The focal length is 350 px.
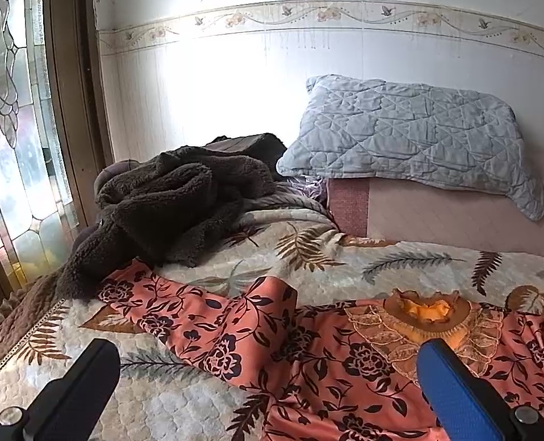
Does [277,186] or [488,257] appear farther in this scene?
[277,186]

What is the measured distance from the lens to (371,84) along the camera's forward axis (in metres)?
0.889

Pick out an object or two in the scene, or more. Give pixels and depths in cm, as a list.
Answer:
- bedspread [178,424]: 35.8 cm
- brown fleece [178,202]: 68.3 cm
- floral garment [359,412]: 37.4 cm

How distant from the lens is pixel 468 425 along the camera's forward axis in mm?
71

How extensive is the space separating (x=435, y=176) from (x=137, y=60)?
1.083 metres

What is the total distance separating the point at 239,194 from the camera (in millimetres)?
838

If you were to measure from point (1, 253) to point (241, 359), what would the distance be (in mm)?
867

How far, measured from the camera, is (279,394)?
0.387 metres

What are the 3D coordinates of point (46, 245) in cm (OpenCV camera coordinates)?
(-75.8, 7.5, 99.7)

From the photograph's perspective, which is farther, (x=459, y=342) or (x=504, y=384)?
(x=459, y=342)

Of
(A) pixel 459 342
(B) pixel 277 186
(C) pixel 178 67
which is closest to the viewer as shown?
(A) pixel 459 342

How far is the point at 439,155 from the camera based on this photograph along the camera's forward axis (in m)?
0.677

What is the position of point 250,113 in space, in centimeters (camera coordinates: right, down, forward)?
(-7.1, -35.6, 111.5)

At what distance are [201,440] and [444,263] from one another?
0.589m

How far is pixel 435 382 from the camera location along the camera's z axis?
0.313ft

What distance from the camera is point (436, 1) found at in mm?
796

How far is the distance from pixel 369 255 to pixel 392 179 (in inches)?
7.66

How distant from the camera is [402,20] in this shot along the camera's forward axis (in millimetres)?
856
